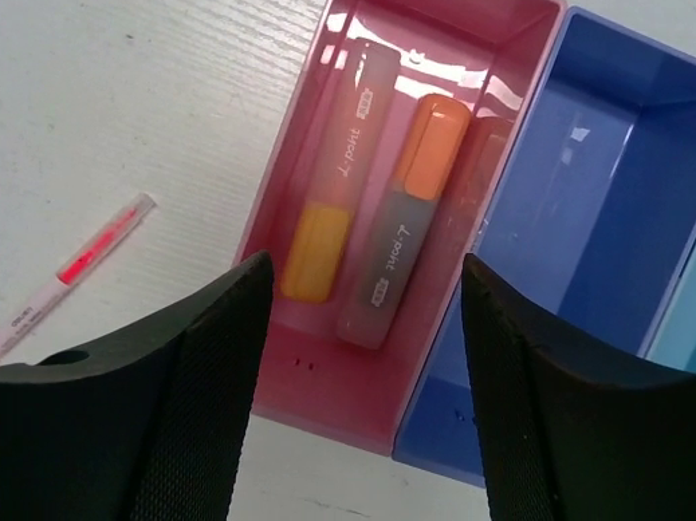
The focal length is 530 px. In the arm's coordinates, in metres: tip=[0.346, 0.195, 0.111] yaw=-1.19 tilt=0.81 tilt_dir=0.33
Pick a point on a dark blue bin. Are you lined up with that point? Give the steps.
Dark blue bin: pixel (626, 142)
Going straight down, the gripper lands at: (362, 227)
Error right in the picture ≈ 0.124 m
Error up in the picture ≈ 0.041 m
Picture right, in the arm's axes = (cos(yaw), sin(yaw)) = (cos(-1.19), sin(-1.19)) = (0.372, -0.928)
Picture up, in the arm's axes = (-sin(yaw), cos(yaw)) = (0.928, 0.372)
Move = error right × picture right + error up × picture up = 0.124 × (0.372, -0.928) + 0.041 × (0.928, 0.372) = (0.084, -0.100) m
Goal = tip + move = (0.346, 0.195) + (0.084, -0.100) = (0.430, 0.095) m
Length of the move = √(0.084² + (-0.100)²) = 0.131 m
Lined up (within 0.02 m)? 0.131 ≥ 0.02, so no
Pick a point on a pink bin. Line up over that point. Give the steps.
Pink bin: pixel (457, 31)
Going straight down, the gripper lands at: (362, 227)
Error right in the picture ≈ 0.042 m
Error up in the picture ≈ 0.088 m
Picture right, in the arm's axes = (cos(yaw), sin(yaw)) = (cos(-1.19), sin(-1.19)) = (0.372, -0.928)
Picture up, in the arm's axes = (-sin(yaw), cos(yaw)) = (0.928, 0.372)
Move = error right × picture right + error up × picture up = 0.042 × (0.372, -0.928) + 0.088 × (0.928, 0.372) = (0.097, -0.006) m
Goal = tip + move = (0.346, 0.195) + (0.097, -0.006) = (0.443, 0.189) m
Length of the move = √(0.097² + (-0.006)²) = 0.097 m
Lined up to begin with (within 0.02 m)? 0.097 ≥ 0.02, so no
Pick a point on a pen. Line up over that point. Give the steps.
Pen: pixel (79, 267)
Going straight down, the gripper lands at: (362, 227)
Error right in the picture ≈ -0.127 m
Error up in the picture ≈ -0.019 m
Picture right, in the arm's axes = (cos(yaw), sin(yaw)) = (cos(-1.19), sin(-1.19)) = (0.372, -0.928)
Picture up, in the arm's axes = (-sin(yaw), cos(yaw)) = (0.928, 0.372)
Move = error right × picture right + error up × picture up = -0.127 × (0.372, -0.928) + (-0.019) × (0.928, 0.372) = (-0.065, 0.111) m
Goal = tip + move = (0.346, 0.195) + (-0.065, 0.111) = (0.281, 0.306) m
Length of the move = √((-0.065)² + 0.111²) = 0.129 m
Lined up to begin with (within 0.02 m)? 0.129 ≥ 0.02, so no
